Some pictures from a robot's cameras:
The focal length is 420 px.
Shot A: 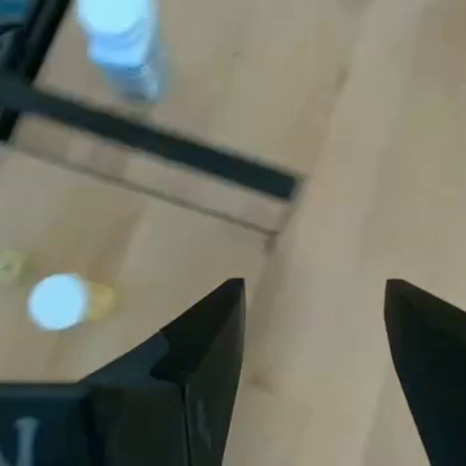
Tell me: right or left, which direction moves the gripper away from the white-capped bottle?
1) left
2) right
2) right
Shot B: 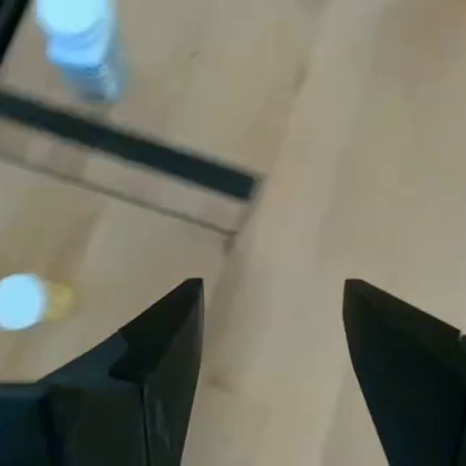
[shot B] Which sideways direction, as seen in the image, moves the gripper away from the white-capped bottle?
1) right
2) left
1) right
